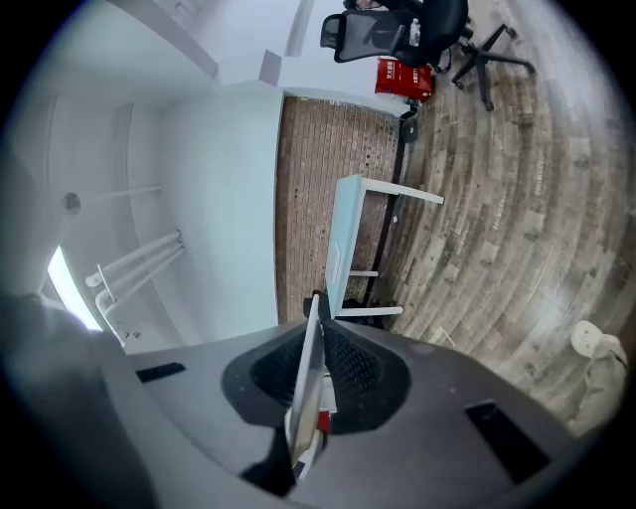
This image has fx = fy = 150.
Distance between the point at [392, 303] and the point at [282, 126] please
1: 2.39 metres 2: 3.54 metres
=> 1
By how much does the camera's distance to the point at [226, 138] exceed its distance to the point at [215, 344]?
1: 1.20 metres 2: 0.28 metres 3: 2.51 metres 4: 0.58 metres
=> 1
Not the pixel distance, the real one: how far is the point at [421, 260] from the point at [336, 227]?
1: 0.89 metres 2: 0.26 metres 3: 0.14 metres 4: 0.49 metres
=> 1
